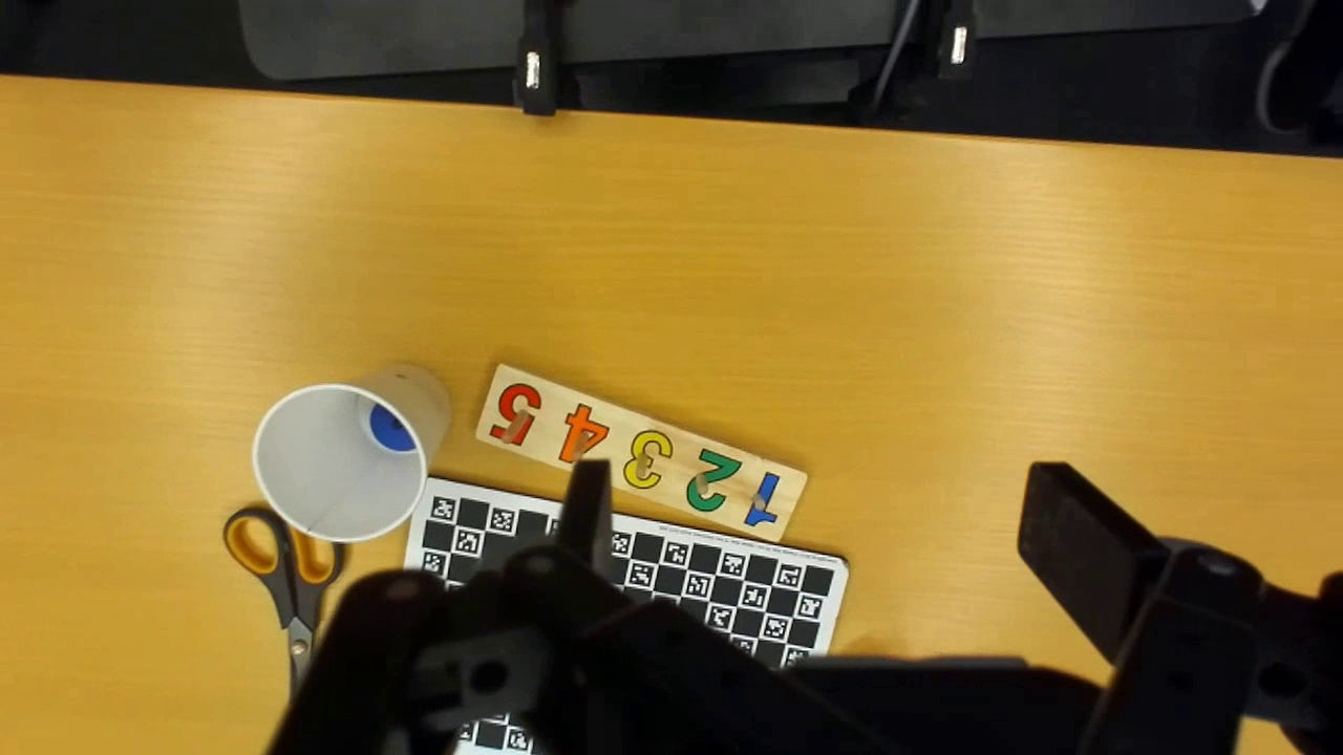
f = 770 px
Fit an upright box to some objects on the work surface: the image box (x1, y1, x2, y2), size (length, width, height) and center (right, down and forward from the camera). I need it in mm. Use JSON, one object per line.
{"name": "white cup", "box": [253, 365, 451, 542], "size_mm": [87, 85, 105], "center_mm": [-179, 33, 455]}

